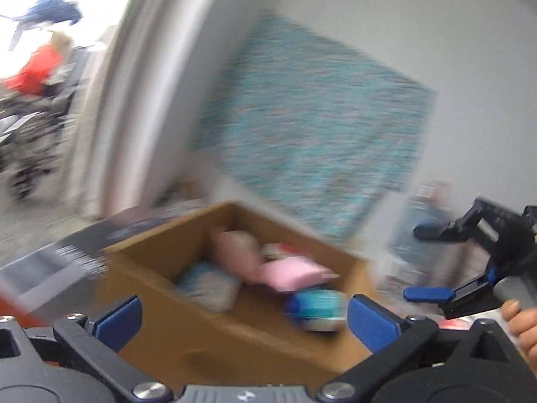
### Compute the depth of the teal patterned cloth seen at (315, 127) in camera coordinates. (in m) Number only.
1.880

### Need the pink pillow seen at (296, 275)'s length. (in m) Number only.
0.109

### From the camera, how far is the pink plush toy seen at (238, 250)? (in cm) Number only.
51.9

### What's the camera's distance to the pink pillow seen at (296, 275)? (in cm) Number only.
51.4

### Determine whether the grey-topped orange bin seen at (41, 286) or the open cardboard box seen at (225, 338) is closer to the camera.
open cardboard box

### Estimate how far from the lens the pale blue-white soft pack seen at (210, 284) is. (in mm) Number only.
483

